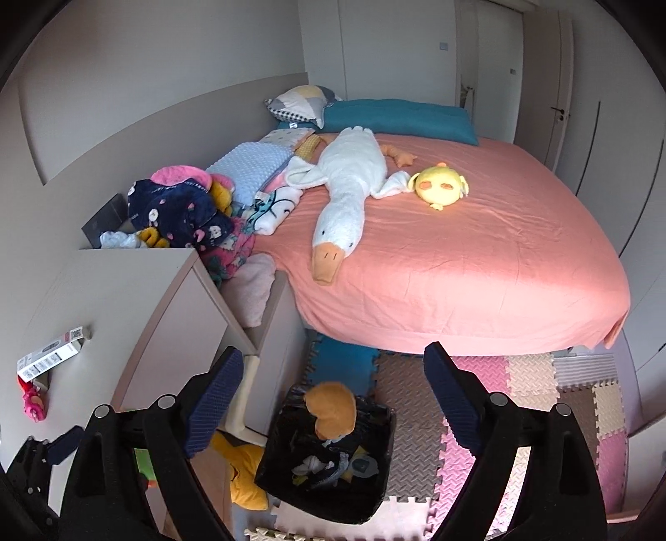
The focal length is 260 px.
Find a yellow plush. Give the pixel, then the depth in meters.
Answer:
(441, 187), 0.812 meters

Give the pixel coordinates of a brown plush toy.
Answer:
[332,410]

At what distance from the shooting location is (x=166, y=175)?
1.898 ft

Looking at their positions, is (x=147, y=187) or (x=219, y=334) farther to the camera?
(x=147, y=187)

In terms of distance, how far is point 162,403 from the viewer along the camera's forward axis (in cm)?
6.6

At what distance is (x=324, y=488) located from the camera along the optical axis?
61.0 centimetres

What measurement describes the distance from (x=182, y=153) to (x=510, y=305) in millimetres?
1295

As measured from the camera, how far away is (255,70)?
3.790ft

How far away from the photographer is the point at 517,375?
0.823 metres

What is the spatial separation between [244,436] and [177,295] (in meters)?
0.378

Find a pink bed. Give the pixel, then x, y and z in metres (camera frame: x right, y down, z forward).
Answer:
(479, 266), at (0.428, -0.038, 0.664)

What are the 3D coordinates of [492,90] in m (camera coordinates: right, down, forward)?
(2.314, -2.757, 2.400)

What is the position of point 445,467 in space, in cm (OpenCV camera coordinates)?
(38.4, 64.3, 64.2)

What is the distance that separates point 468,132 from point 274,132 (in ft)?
4.281

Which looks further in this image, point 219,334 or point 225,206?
point 225,206

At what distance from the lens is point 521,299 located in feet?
2.116

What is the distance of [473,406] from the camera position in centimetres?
6.8

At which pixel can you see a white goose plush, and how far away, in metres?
[346,196], 0.754 metres

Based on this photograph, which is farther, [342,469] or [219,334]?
[342,469]

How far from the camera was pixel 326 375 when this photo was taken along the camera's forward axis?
95.3cm

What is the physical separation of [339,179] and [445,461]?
1053 millimetres
